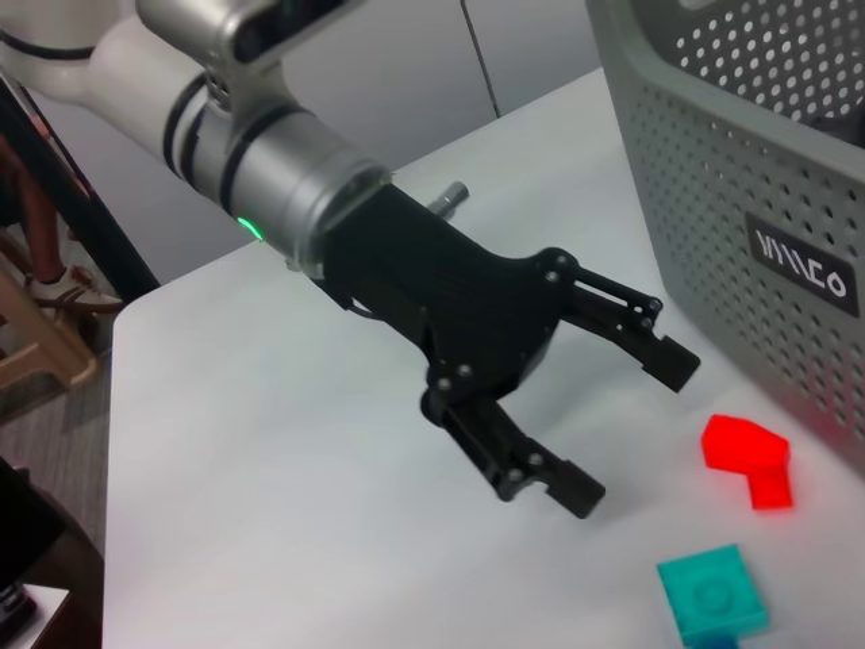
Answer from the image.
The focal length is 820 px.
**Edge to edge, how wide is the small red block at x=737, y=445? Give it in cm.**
2.2 centimeters

